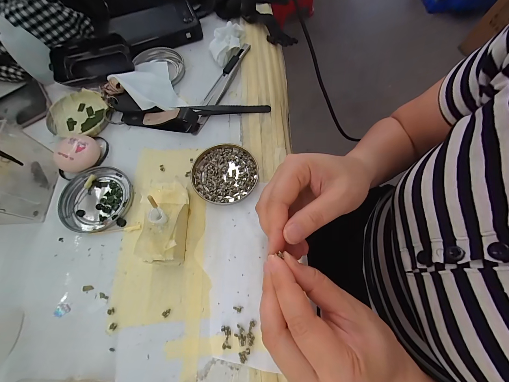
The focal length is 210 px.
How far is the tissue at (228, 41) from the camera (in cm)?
33.1
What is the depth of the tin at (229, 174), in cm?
26.1
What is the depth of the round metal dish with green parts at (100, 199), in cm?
25.2
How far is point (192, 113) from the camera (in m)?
0.272
